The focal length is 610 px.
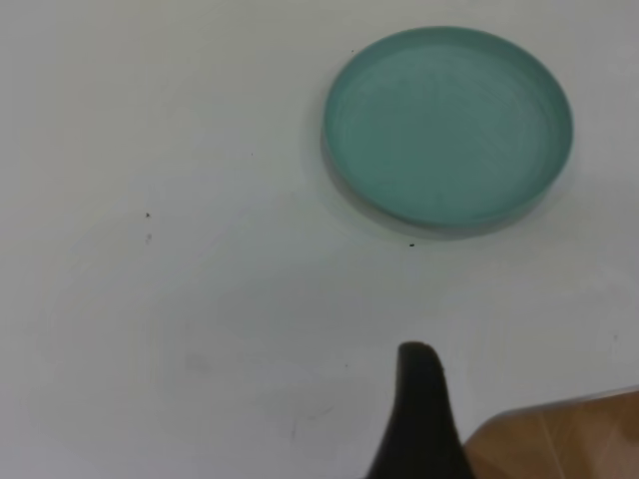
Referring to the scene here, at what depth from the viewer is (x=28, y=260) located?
48.3 centimetres

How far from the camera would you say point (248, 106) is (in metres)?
0.54

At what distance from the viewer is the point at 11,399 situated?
17.12 inches

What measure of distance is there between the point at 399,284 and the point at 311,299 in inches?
2.66

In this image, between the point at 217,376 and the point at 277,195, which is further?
the point at 277,195

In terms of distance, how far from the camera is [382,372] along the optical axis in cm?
42.8

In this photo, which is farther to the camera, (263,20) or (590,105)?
(263,20)

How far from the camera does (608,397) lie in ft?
1.36

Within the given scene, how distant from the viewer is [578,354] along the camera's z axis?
0.43 m

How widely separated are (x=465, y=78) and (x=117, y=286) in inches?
13.32

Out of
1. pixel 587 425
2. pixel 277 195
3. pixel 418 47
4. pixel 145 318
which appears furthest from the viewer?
pixel 418 47

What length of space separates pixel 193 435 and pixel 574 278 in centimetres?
29.4

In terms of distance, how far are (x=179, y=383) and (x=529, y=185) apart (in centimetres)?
30.3

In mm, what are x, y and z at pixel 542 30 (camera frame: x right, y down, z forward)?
(196, -197, 561)

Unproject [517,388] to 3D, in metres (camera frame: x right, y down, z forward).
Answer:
(0.130, 0.097, 0.419)

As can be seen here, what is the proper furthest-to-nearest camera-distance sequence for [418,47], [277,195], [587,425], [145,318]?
[418,47] > [277,195] > [145,318] > [587,425]

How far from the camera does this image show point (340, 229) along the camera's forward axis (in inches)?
18.94

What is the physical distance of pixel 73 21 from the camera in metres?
0.60

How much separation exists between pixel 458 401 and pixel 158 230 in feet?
0.86

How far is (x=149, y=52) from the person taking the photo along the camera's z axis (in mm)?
574

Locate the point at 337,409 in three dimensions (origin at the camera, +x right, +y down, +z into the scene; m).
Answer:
(0.008, 0.112, 0.419)

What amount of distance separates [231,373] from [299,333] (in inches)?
2.18
